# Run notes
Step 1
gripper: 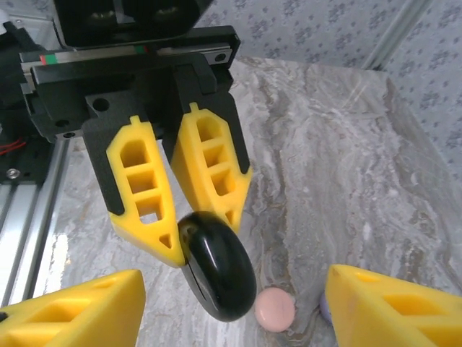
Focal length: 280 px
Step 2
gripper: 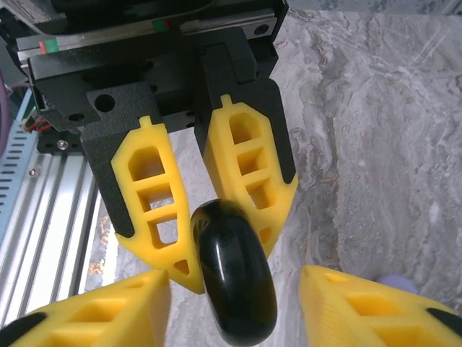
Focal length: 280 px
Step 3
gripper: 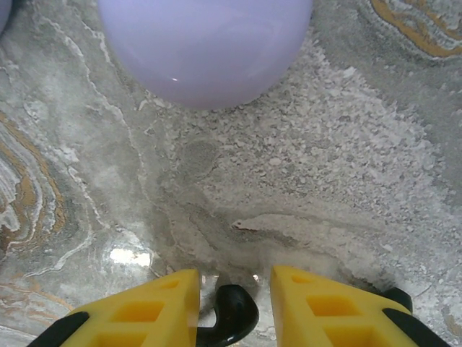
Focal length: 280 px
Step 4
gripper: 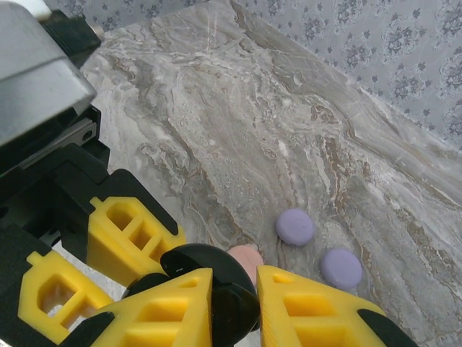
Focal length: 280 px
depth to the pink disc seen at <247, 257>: 33 centimetres
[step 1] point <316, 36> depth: 71 centimetres
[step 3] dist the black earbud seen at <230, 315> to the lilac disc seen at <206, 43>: 8 centimetres
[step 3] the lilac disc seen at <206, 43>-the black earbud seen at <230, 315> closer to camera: the lilac disc
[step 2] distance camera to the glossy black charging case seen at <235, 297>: 8 centimetres
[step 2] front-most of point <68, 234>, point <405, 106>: point <68, 234>
